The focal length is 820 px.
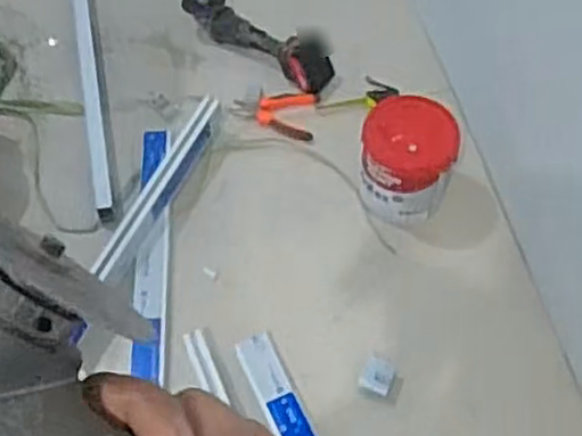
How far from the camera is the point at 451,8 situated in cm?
182.4

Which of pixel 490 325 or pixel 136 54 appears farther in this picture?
pixel 136 54

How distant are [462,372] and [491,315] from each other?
0.120m

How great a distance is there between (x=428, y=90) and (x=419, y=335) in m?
0.571

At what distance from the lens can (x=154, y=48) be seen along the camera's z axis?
6.281 ft

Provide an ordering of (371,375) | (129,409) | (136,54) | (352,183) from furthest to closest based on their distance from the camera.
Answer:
(136,54), (352,183), (371,375), (129,409)

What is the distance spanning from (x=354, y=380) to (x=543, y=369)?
1.110 feet

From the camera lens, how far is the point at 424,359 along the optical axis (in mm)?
1538

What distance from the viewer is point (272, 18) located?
6.716 feet

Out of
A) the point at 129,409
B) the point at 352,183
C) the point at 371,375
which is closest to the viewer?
the point at 129,409

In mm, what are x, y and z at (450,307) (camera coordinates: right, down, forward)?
(303, 171, 1565)

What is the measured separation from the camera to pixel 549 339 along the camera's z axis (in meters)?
1.503

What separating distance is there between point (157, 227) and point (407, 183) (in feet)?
1.602

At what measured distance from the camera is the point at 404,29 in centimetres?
189.9

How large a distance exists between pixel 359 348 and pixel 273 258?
0.239 meters

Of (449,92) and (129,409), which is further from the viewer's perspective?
(449,92)

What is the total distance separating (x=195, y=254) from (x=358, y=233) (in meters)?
0.324

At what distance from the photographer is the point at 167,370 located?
1463 mm

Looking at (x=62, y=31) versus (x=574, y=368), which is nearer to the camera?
(x=574, y=368)

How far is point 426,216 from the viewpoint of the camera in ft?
5.329

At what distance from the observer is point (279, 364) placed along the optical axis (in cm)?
144.9

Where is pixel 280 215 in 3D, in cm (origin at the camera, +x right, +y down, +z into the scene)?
(-2.1, -0.4, 163.9)

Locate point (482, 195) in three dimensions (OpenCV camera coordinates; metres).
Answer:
(0.374, -0.044, 1.618)
